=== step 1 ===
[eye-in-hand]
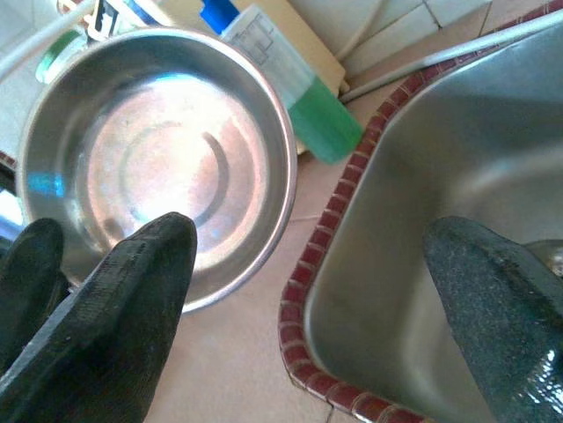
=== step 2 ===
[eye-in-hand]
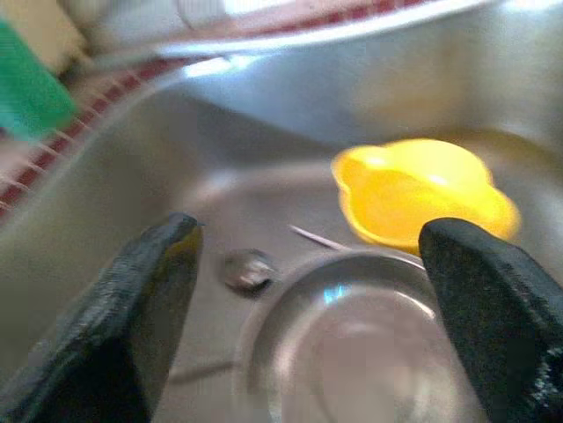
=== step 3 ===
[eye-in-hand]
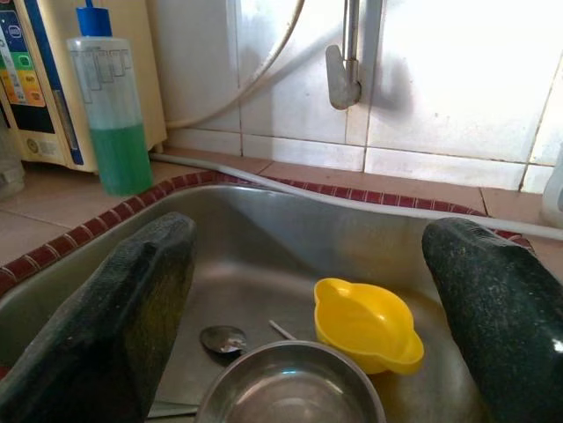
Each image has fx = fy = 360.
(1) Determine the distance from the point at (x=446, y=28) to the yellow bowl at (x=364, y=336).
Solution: 35.0 cm
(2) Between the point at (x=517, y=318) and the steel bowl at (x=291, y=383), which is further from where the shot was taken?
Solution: the steel bowl at (x=291, y=383)
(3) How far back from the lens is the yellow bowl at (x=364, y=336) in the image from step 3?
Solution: 38.9 cm
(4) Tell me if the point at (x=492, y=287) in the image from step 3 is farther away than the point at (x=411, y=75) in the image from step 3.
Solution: no
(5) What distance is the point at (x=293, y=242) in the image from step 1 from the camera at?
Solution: 34.6 cm
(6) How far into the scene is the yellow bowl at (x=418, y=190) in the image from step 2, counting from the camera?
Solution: 27.6 cm
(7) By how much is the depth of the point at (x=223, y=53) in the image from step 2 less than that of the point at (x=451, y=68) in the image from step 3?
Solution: 9.6 cm
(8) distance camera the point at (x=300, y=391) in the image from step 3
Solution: 33.8 cm
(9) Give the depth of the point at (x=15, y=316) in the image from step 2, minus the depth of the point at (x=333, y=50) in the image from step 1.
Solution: -23.3 cm
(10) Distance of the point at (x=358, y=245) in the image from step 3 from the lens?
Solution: 43.0 cm
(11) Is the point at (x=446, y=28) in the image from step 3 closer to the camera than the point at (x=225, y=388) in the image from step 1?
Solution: no
